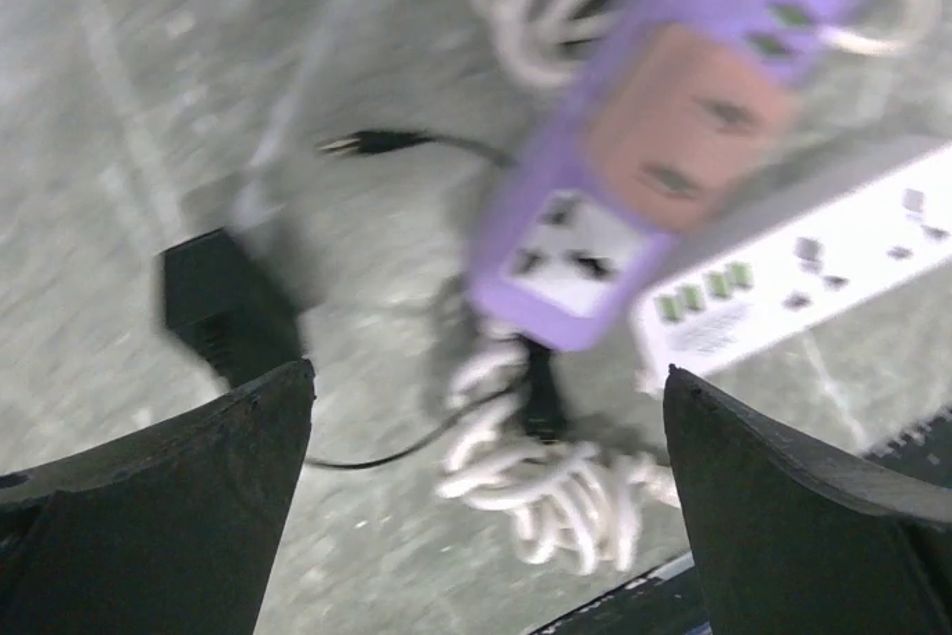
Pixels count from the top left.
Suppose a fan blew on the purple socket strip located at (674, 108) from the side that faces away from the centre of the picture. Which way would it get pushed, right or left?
left
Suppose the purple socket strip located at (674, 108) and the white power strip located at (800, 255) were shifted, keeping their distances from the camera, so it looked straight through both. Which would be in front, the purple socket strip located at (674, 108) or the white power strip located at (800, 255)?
the purple socket strip
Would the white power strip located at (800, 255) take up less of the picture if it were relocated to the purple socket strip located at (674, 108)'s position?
no
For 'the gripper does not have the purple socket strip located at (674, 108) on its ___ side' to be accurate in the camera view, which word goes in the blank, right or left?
left
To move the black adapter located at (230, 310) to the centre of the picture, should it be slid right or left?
right
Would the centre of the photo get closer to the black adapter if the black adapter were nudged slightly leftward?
no
